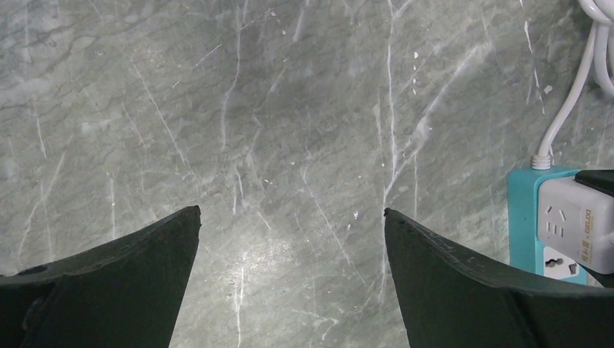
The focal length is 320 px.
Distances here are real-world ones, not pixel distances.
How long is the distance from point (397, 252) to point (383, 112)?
168 millimetres

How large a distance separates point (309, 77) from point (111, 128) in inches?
6.44

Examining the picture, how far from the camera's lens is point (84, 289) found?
71 mm

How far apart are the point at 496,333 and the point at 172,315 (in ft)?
0.352

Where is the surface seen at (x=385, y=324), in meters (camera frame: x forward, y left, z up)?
(0.304, -0.076, -0.145)

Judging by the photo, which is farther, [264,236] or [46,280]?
[264,236]

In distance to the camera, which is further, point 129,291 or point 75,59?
point 75,59

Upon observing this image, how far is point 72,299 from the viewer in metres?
0.067

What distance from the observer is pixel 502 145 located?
288mm

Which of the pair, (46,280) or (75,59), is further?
(75,59)

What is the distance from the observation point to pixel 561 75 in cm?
28.3

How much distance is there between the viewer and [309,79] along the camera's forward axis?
0.260m

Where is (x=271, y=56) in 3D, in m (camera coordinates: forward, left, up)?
(0.254, 0.029, 0.094)

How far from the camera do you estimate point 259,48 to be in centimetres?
25.2

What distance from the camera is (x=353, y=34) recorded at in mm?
258

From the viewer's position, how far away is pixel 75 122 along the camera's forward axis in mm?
245

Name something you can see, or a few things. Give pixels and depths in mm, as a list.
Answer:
- tabletop (287, 94): 260 mm
